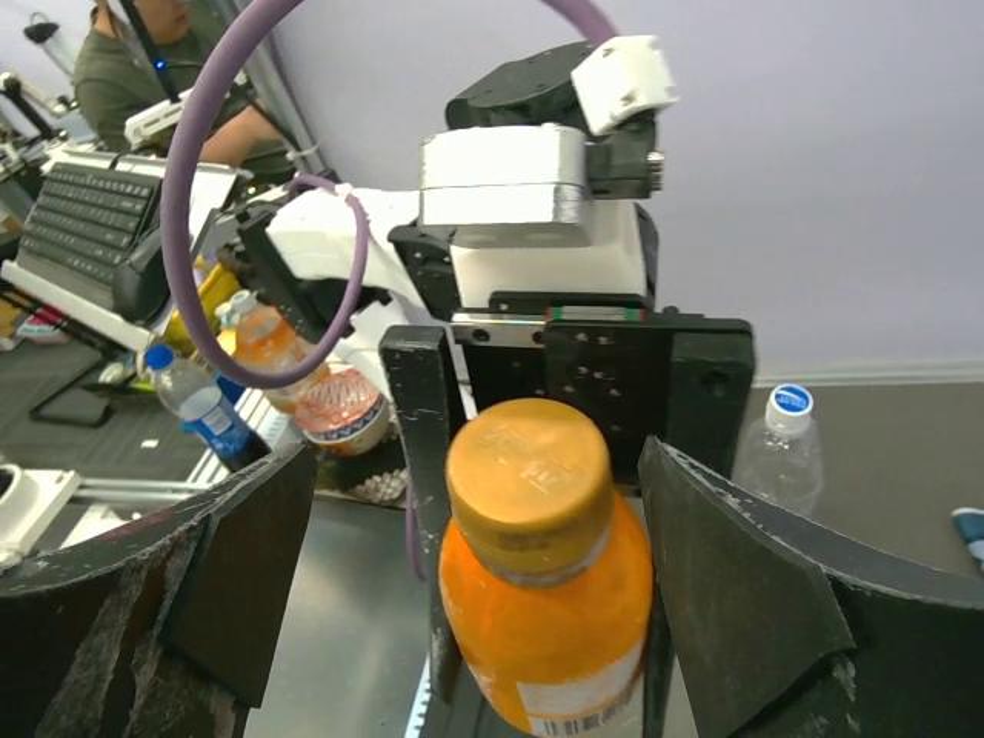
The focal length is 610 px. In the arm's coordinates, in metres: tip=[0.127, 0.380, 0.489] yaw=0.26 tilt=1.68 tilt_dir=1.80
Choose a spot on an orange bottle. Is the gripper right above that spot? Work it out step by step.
Orange bottle: at (545, 552)
Where the gripper would land: (476, 455)
Gap right in the picture: about 0.013 m
Gap up in the picture: about -0.024 m
Picture right, in the arm's axes = (cos(yaw), sin(yaw)) = (cos(0.26), sin(0.26)) = (0.966, 0.257)
Picture up, in the arm's axes = (-sin(yaw), cos(yaw)) = (-0.257, 0.966)
Move = gap right * picture right + gap up * picture up = 0.013 * (0.966, 0.257) + (-0.024) * (-0.257, 0.966) = (0.019, -0.020) m
Goal = tip + move = (0.127, 0.380) + (0.019, -0.020) = (0.146, 0.360) m
Length of the move = sqrt(0.019^2 + (-0.020)^2) = 0.028 m
Lined up (within 0.02 m)? 0.028 >= 0.02, so no
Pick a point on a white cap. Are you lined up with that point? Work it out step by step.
White cap: at (791, 400)
Where the gripper would land: (476, 455)
Gap right in the picture: about 0.172 m
Gap up in the picture: about 0.216 m
Picture right, in the arm's axes = (cos(yaw), sin(yaw)) = (cos(0.26), sin(0.26)) = (0.966, 0.257)
Picture up, in the arm's axes = (-sin(yaw), cos(yaw)) = (-0.257, 0.966)
Move = gap right * picture right + gap up * picture up = 0.172 * (0.966, 0.257) + 0.216 * (-0.257, 0.966) = (0.111, 0.253) m
Goal = tip + move = (0.127, 0.380) + (0.111, 0.253) = (0.238, 0.633) m
Length of the move = sqrt(0.111^2 + 0.253^2) = 0.276 m
Lined up (within 0.02 m)? 0.276 >= 0.02, so no
